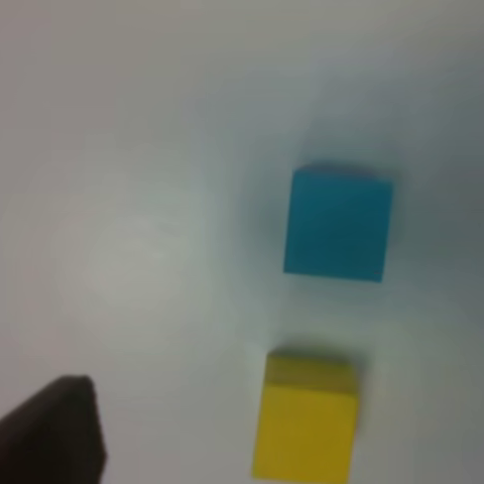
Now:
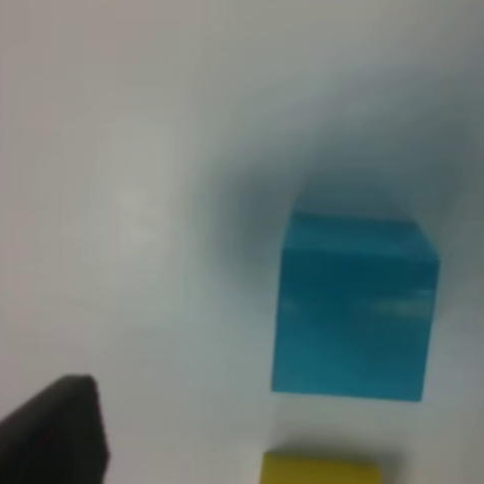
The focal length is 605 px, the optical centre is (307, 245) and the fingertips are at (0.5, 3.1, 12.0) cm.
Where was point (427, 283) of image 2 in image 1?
[384, 197]
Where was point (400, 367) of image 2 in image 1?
[367, 254]
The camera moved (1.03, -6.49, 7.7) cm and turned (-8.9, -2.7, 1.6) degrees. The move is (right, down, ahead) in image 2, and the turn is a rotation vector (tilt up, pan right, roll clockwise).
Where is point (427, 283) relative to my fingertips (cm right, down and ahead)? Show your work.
Match in image 1: (384, 197)
Lens distortion: small
Corrected for the turn = (384, 197) rotated by (8.9, 2.7, -1.6) degrees = (413, 97)
Parallax in y = 97 - 283 = -186 px
Pixels from centre = 97 - 245 = -148 px
Depth = (focal length * move down - pixels from centre * move ahead) / parallax = (605 * (-6.49) - (-148) * 7.7) / (-186) = (-3926.45 - (-1139.6)) / (-186) = -2786.85 / (-186) = 15.0 cm
Right of the camera = (x - centre x) * depth / focal length = (427 - 307) * 15.0 / 605 = 3.0 cm
Down from the camera = (y - centre y) * depth / focal length = (283 - 245) * 15.0 / 605 = 0.9 cm
Offset = (right, down, depth) - fingertips = (3.0, 0.9, 15.0) - (0.5, 3.1, 12.0) = (2.5, -2.2, 3.0) cm
Would closing now pinch that exact spot? no
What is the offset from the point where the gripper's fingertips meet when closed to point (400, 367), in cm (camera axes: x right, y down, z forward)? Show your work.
Match in image 1: (367, 254)
Lens distortion: small
Corrected for the turn = (367, 254) rotated by (8.9, 2.7, -1.6) degrees = (396, 157)
Parallax in y = 157 - 367 = -210 px
Pixels from centre = 157 - 245 = -88 px
Depth = (focal length * move down - pixels from centre * move ahead) / parallax = (605 * (-6.49) - (-88) * 7.7) / (-210) = (-3926.45 - (-677.6)) / (-210) = -3248.85 / (-210) = 15.5 cm
Right of the camera = (x - centre x) * depth / focal length = (400 - 307) * 15.5 / 605 = 2.4 cm
Down from the camera = (y - centre y) * depth / focal length = (367 - 245) * 15.5 / 605 = 3.1 cm
Offset = (right, down, depth) - fingertips = (2.4, 3.1, 15.5) - (0.5, 3.1, 12.0) = (1.9, 0.0, 3.5) cm
Would closing now pinch that exact spot? no
